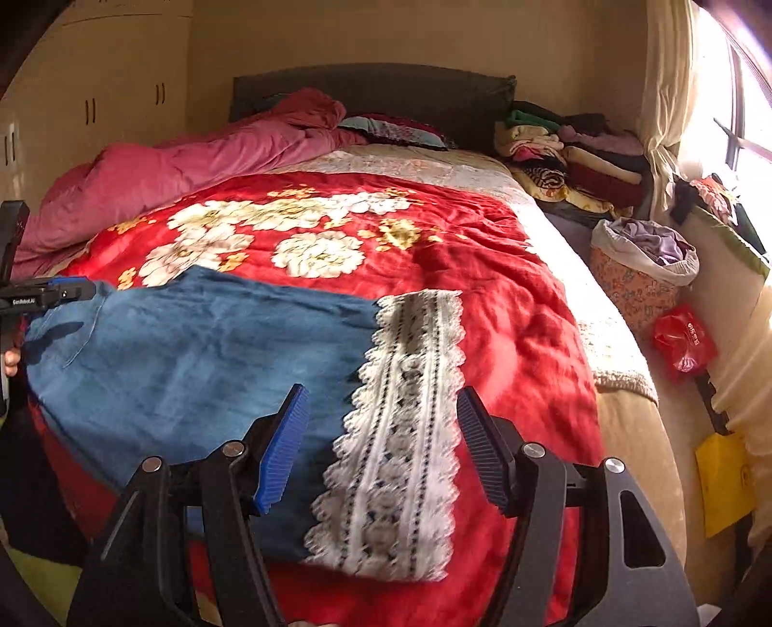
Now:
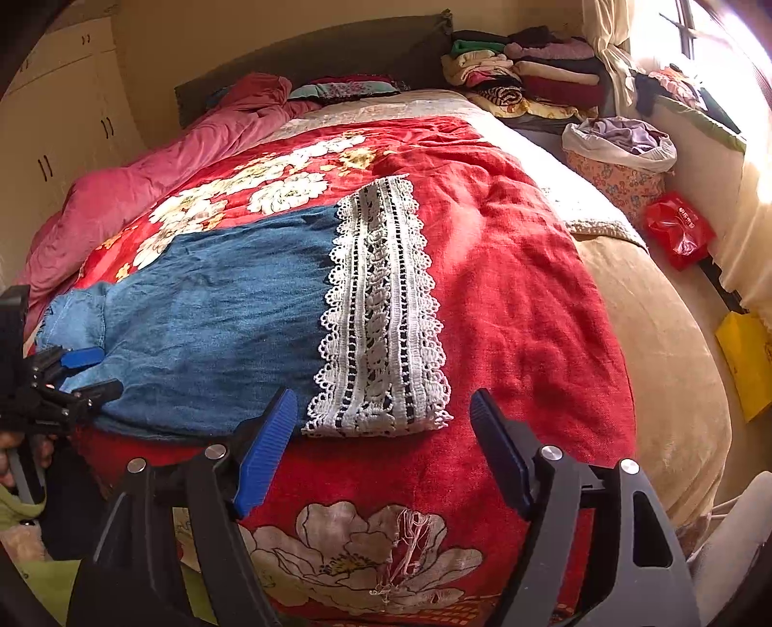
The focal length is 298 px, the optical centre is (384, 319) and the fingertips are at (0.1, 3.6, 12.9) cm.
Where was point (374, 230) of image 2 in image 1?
[412, 354]
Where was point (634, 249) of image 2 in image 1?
[647, 405]
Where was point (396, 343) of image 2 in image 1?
[411, 503]
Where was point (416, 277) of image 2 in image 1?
[443, 429]
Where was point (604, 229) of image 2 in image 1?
[626, 383]
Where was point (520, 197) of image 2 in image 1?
[559, 340]
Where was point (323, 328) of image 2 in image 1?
[333, 454]
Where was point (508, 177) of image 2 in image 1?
[551, 309]
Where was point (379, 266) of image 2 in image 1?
[410, 405]
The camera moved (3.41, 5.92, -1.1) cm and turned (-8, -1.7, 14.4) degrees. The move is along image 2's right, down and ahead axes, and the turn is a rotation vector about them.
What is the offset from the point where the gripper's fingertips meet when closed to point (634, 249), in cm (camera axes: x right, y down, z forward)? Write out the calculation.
Match in image 1: (647, 405)
Lens distortion: too large to triangulate
Depth by eye ≈ 20.1 cm
Right of the camera ≈ 23.8 cm
Down from the camera ≈ -6.7 cm
From the fingertips = (right, down, depth) − fingertips = (23.8, -6.7, 20.1) − (0.1, 3.6, 12.9) = (23.7, -10.3, 7.2) cm
Between the fingers? no
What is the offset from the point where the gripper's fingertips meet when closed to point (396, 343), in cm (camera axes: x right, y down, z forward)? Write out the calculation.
Match in image 1: (411, 503)
Lens distortion: too large to triangulate
Depth by eye ≈ 15.1 cm
Right of the camera = (x − centre x) × depth / focal length = (396 − 384) × 15.1 / 298 = 0.6 cm
Down from the camera = (y − centre y) × depth / focal length = (343 − 319) × 15.1 / 298 = 1.2 cm
From the fingertips = (right, down, depth) − fingertips = (0.6, 1.2, 15.1) − (0.1, 3.6, 12.9) = (0.5, -2.4, 2.2) cm
Between the fingers? no
